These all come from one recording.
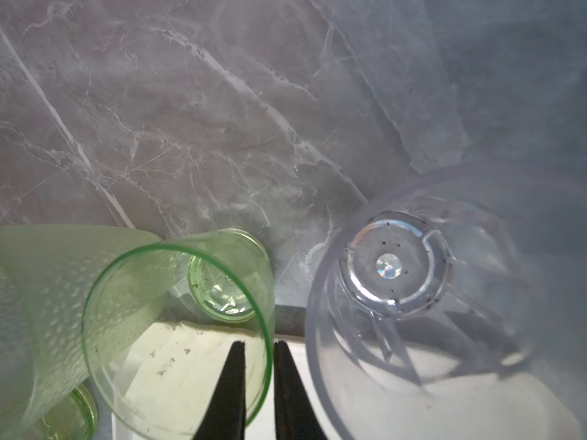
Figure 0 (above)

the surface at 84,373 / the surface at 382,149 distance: 178 mm
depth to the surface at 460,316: 152 mm
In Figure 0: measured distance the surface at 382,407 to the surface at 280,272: 95 mm
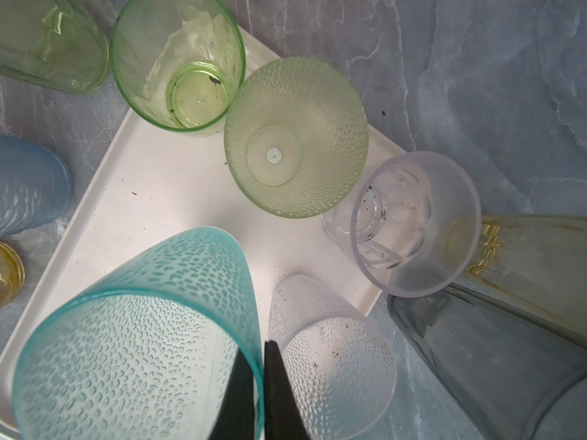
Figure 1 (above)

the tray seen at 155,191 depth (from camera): 205 mm
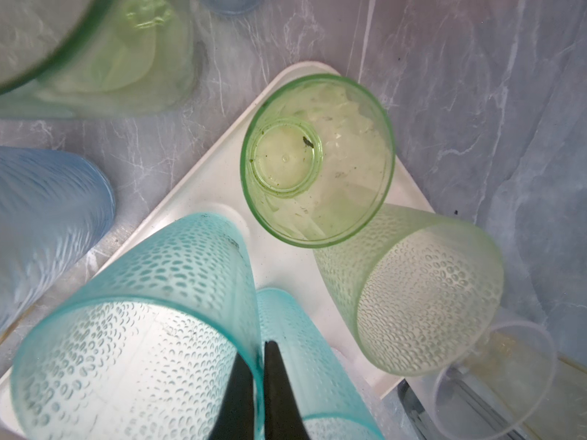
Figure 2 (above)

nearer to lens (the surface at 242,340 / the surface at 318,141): the surface at 242,340
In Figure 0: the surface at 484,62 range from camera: 141 mm
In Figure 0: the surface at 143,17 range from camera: 158 mm
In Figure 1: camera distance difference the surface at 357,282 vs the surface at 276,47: 44 mm
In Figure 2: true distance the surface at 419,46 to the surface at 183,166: 198 mm
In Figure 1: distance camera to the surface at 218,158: 213 mm
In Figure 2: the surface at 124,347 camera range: 106 mm
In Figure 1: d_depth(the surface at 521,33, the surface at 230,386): 192 mm
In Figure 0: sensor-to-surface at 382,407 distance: 158 mm
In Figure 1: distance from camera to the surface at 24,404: 69 mm
